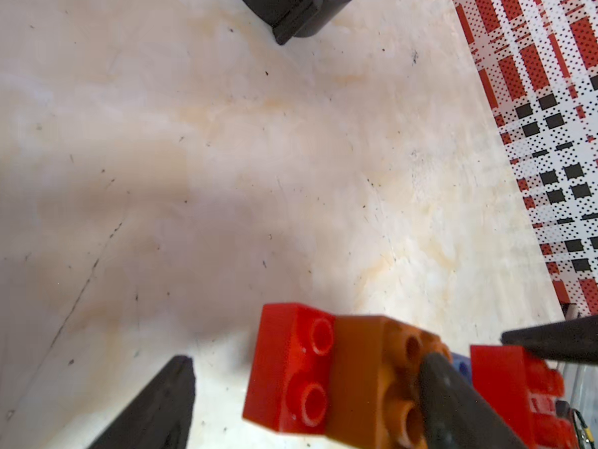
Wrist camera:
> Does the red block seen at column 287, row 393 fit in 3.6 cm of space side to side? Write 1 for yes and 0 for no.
1
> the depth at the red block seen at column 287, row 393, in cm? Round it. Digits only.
9
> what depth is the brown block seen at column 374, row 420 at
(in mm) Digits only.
88
